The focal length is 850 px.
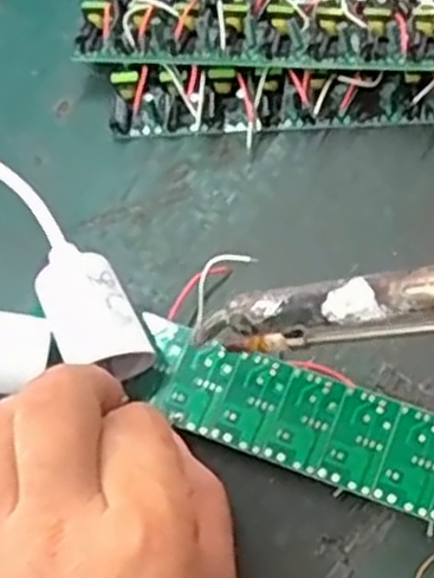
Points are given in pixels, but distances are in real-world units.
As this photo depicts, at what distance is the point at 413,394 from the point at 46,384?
14.0cm

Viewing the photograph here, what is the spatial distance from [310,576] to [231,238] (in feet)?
0.451

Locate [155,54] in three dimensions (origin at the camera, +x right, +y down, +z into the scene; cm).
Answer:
(-2.5, -10.0, 37.3)

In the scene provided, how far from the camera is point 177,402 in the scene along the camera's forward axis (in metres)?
0.313

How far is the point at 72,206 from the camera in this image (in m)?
0.368

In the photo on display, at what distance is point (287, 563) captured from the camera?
297 mm

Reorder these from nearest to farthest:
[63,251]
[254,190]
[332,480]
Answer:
[332,480] < [63,251] < [254,190]

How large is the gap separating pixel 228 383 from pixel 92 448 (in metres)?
0.076

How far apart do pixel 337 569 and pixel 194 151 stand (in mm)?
184

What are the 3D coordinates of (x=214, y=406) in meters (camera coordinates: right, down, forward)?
(-0.001, 0.043, 0.310)

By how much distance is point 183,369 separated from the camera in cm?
31.7

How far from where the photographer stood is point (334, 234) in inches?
13.68

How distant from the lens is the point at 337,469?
0.964ft

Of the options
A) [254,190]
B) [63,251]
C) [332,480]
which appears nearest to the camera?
[332,480]

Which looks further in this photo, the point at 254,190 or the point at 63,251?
the point at 254,190

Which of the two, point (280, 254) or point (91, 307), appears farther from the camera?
point (280, 254)

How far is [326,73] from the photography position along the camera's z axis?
1.171 feet

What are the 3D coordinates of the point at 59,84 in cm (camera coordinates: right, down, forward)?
(-6.9, -9.1, 39.5)

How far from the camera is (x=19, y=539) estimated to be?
0.781ft

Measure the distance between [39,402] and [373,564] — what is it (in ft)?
0.431

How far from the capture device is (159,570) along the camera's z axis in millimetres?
233

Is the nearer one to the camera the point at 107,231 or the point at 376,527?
the point at 376,527

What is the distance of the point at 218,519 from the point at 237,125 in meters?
0.174
